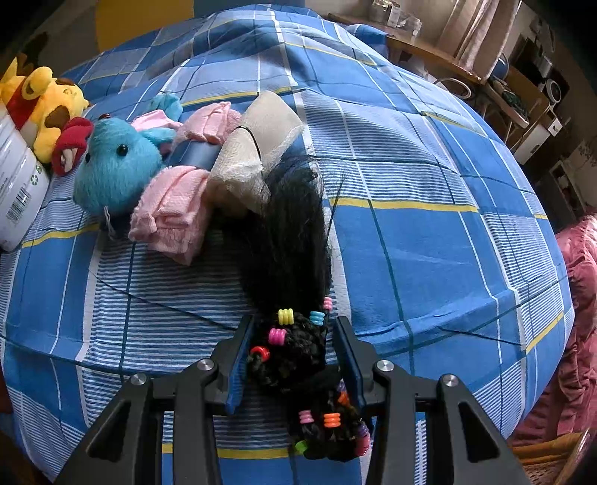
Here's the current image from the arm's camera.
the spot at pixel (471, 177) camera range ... 193mm
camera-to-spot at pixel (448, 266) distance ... 146mm
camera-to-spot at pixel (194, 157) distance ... 121mm
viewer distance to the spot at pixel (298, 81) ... 222mm
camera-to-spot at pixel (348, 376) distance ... 78mm
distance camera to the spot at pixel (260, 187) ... 114mm
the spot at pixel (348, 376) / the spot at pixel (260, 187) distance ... 98mm
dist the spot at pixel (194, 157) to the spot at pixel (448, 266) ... 193mm
